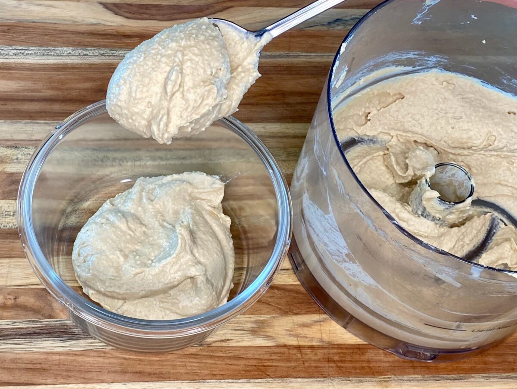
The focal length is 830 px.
Question: width of the bowl rim @ (140, 323)? Reply in plain English.
Answer: The bowl rim @ (140, 323): about 12.8 centimeters.

Question: width of the clear glass bowl @ (113, 171)? Reply in plain English.
Answer: The clear glass bowl @ (113, 171): about 14.8 centimeters.

Question: width of the hummus @ (183, 79)? Reply in plain English.
Answer: The hummus @ (183, 79): about 5.0 centimeters.

Question: depth from camera for the hummus @ (183, 79)
Reply in plain English.
Answer: Looks like 38.9 centimeters.

Question: Looking at this picture, how long is the hummus @ (183, 79)? Reply in plain English.
Answer: I'd put the hummus @ (183, 79) at 8.3 centimeters.

Question: Please identify which of the bowl rim @ (140, 323) and the clear glass bowl @ (113, 171) is nearest the camera. Reply in plain English.
Answer: I'd say the bowl rim.

